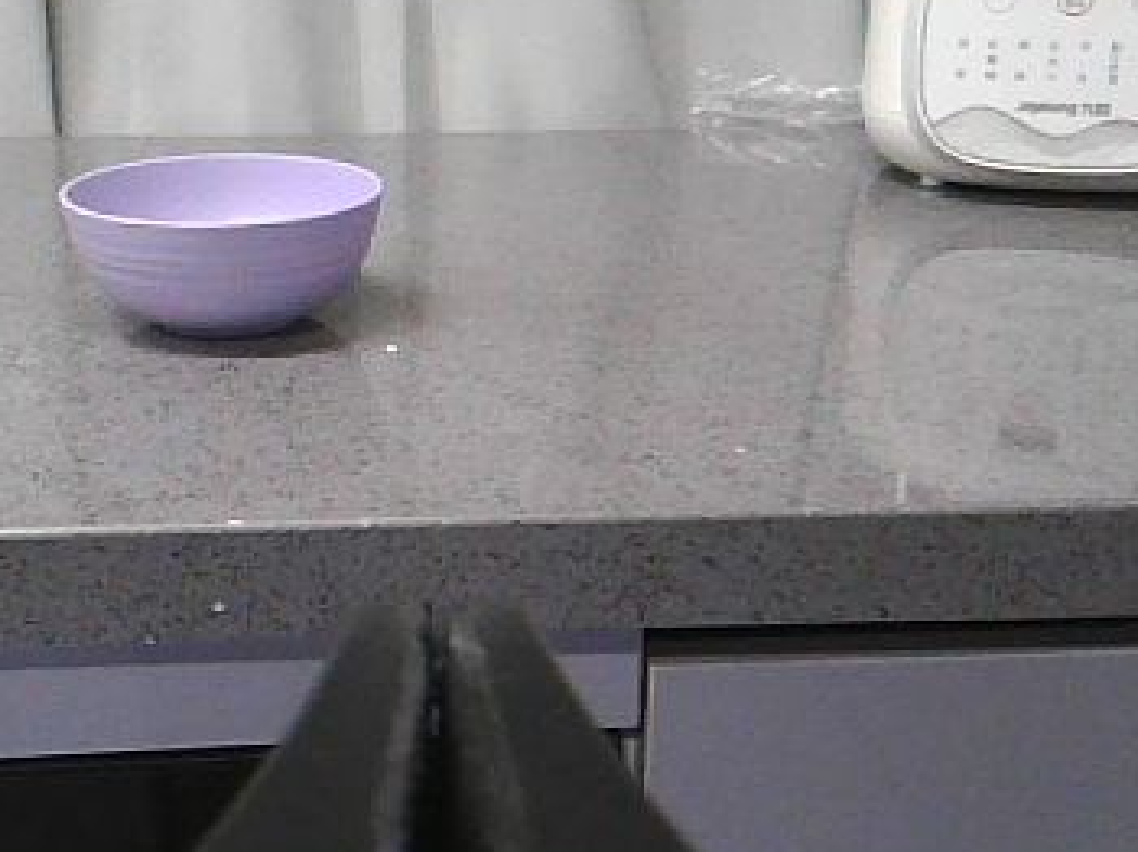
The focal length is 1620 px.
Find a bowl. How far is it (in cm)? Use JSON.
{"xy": [206, 242], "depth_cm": 61.2}
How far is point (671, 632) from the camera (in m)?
0.53
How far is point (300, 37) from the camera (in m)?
1.09
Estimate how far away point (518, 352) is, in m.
0.65
